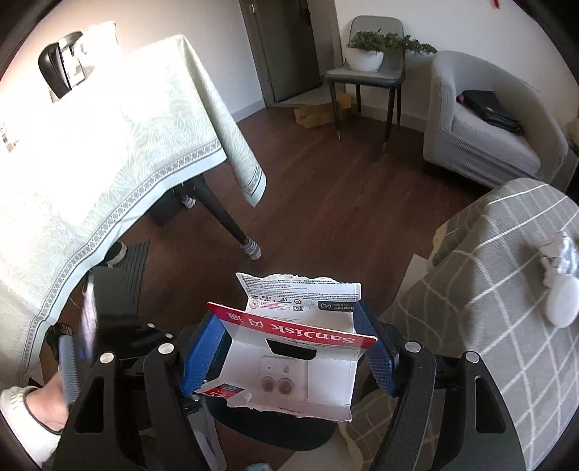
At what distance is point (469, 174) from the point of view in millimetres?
712

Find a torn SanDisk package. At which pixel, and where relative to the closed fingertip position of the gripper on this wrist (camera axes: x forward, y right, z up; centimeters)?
(293, 348), offset (-2.3, 0.1, -1.7)

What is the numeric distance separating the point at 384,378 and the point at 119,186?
43.4cm

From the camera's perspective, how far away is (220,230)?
930mm

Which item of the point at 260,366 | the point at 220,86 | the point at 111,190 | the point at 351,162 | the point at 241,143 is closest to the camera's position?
the point at 260,366

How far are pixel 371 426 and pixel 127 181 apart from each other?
1.596 feet

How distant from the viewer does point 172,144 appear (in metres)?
0.336

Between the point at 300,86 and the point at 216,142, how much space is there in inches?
89.85

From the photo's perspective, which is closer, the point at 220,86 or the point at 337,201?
the point at 337,201

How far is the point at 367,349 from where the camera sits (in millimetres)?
89

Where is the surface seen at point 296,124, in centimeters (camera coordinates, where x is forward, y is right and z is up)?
(148.2, 5.7, 88.7)

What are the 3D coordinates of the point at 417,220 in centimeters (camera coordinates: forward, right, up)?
(77.9, 50.9, 9.6)

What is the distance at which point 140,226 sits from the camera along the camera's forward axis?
1.087 m

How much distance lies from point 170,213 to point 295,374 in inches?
44.78

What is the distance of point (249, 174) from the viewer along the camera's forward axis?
475 mm

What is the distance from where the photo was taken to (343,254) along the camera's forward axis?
2.463 ft

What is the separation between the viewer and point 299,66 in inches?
73.20

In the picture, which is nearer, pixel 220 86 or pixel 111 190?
pixel 111 190
